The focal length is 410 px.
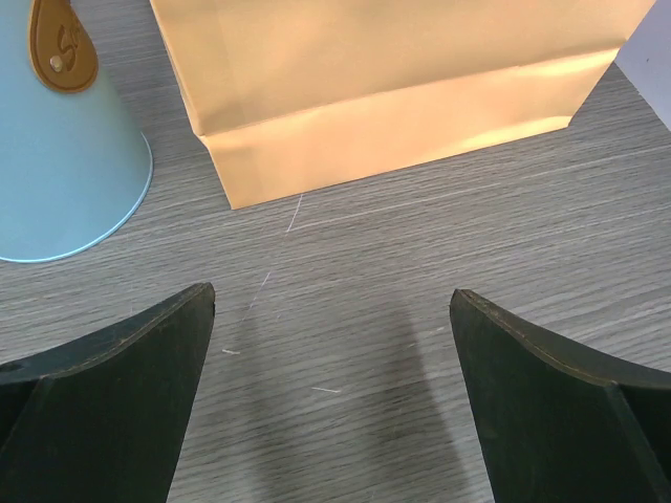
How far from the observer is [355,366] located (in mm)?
185

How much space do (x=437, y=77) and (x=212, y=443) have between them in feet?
0.621

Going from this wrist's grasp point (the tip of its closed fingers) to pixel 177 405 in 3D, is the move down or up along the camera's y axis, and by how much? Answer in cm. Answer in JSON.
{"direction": "down", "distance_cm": 2.7}

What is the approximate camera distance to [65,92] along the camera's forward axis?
16.2 centimetres

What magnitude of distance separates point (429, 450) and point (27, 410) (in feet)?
0.490

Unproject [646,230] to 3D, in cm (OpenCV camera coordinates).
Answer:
(16.8, -1.1, 22.0)

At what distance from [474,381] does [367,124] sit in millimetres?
130

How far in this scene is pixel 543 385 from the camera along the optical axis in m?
0.084

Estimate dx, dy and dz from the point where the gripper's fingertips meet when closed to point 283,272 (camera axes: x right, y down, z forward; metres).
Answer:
(-0.024, -0.007, 0.057)

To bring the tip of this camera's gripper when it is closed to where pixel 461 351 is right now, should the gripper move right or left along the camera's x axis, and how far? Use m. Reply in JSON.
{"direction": "right", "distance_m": 0.045}

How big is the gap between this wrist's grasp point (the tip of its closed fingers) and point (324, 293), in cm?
5.3

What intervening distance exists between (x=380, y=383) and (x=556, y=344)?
10.2 cm

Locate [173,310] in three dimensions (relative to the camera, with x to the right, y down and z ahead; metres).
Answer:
(-0.047, 0.017, 0.117)

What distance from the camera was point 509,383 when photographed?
0.328ft

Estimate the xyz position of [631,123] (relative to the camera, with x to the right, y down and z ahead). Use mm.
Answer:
(187, -81, 258)

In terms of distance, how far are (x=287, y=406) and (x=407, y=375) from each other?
5.4 centimetres

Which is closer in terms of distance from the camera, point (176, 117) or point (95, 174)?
point (95, 174)

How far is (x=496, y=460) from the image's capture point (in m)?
0.108

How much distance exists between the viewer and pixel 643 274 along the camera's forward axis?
208 millimetres

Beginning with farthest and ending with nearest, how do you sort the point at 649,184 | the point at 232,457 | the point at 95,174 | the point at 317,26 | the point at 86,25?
the point at 86,25 > the point at 649,184 > the point at 95,174 > the point at 232,457 > the point at 317,26

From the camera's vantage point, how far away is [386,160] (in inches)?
9.02

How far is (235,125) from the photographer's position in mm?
176

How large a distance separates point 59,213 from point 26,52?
0.235ft

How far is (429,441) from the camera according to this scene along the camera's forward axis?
0.171m

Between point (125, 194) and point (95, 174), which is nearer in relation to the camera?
point (95, 174)

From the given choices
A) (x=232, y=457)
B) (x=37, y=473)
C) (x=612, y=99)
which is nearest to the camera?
(x=37, y=473)

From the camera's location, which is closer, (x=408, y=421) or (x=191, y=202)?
(x=408, y=421)
